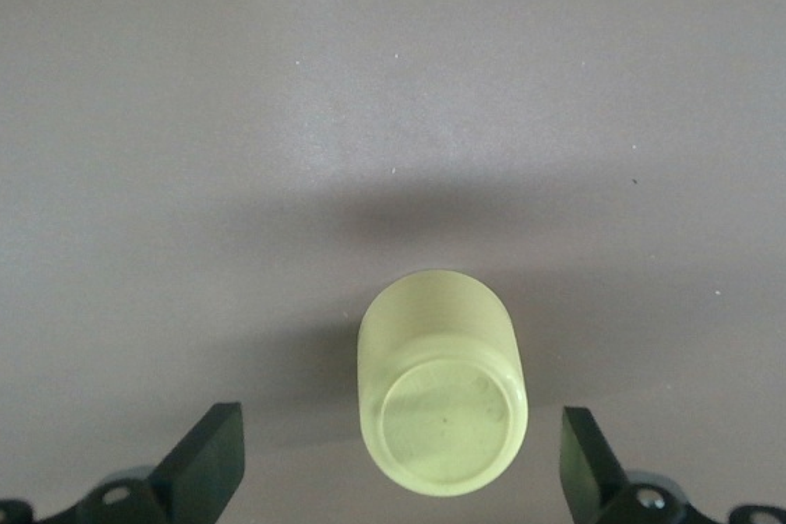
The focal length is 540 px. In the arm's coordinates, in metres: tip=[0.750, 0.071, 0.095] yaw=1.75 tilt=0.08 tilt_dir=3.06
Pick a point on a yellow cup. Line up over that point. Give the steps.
Yellow cup: pixel (441, 375)
Spot straight below the gripper: (408, 403)
Error right in the picture ≈ 0.012 m
Error up in the picture ≈ 0.009 m
Picture right, in the arm's axes = (cos(yaw), sin(yaw)) = (cos(1.75), sin(1.75)) = (-0.178, 0.984)
Picture up, in the arm's axes = (-sin(yaw), cos(yaw)) = (-0.984, -0.178)
Move = error right · picture right + error up · picture up = 0.012 · (-0.178, 0.984) + 0.009 · (-0.984, -0.178) = (-0.011, 0.010) m
Target = tip + move = (0.750, 0.071) + (-0.011, 0.010) = (0.739, 0.081) m
Distance to move = √((-0.011)² + 0.010²) = 0.015 m
Already lined up (within 0.02 m)? 0.015 < 0.02, so yes
